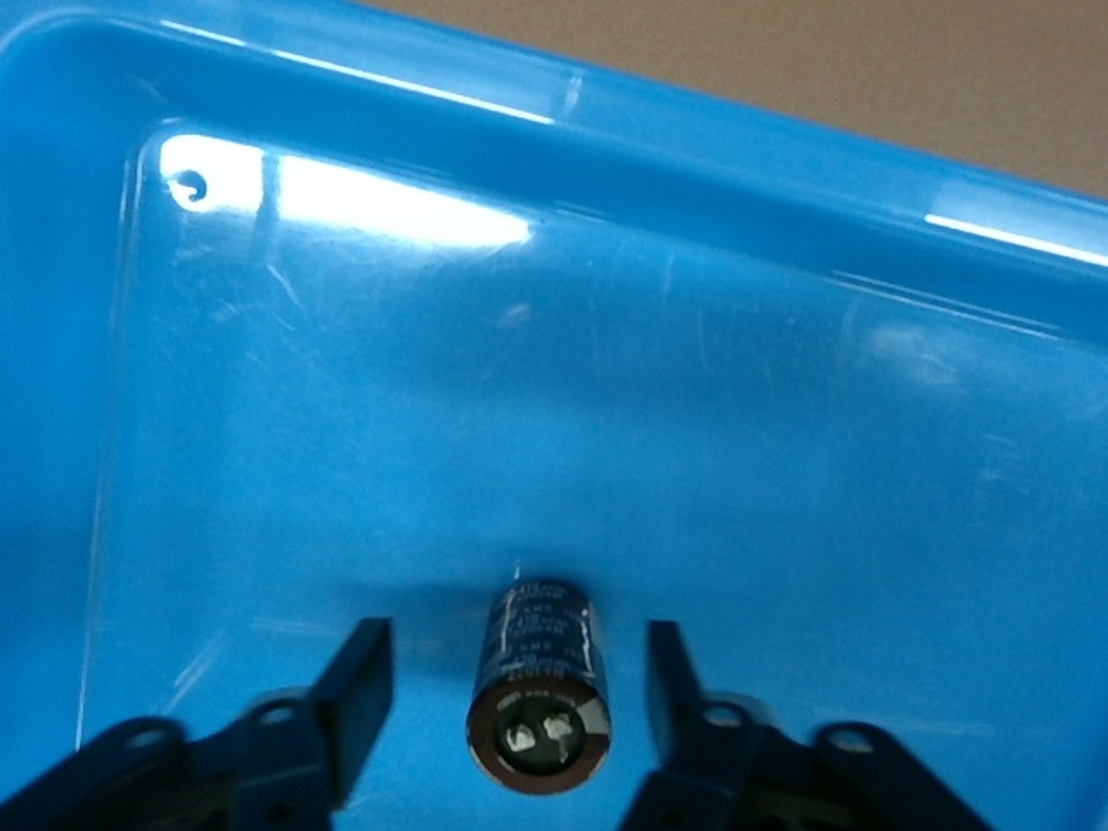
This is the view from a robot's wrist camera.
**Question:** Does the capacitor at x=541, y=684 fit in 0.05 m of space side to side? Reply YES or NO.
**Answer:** YES

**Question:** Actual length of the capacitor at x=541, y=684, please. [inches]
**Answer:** approximately 2.0 in

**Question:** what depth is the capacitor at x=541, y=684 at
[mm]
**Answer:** approximately 138 mm

